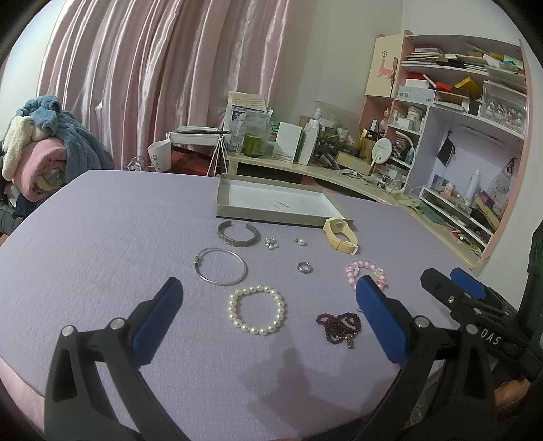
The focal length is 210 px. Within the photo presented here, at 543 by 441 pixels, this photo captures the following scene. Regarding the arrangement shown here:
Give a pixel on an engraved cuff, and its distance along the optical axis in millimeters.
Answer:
[237,234], 351 millimeters

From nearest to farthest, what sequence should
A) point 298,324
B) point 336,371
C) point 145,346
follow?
point 145,346 < point 336,371 < point 298,324

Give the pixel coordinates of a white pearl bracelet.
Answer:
[255,309]

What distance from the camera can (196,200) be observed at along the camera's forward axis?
1.393 feet

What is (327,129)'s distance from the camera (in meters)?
1.15

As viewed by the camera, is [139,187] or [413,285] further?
[139,187]

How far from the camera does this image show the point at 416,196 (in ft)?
3.14

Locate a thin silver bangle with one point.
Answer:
(221, 270)

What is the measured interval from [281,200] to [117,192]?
1.321ft

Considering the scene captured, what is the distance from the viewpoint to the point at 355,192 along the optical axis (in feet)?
3.19

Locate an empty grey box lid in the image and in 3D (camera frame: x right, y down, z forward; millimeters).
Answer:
[271, 217], at (2, -9, 401)

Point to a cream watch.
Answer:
(341, 236)

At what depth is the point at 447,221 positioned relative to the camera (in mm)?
774

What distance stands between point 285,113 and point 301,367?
1.30 m

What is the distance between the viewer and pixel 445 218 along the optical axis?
30.95 inches

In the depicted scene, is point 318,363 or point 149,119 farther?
point 149,119

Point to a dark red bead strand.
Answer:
[339,324]

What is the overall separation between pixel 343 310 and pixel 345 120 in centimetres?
134.3

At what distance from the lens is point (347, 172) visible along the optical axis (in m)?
1.10

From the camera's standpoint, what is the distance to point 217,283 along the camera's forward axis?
0.807 ft

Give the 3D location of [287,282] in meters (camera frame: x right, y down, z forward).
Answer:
(0.023, 0.083, 0.278)

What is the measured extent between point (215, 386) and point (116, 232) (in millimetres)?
276

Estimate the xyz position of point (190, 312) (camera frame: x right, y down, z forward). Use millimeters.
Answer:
(-87, 99, 200)
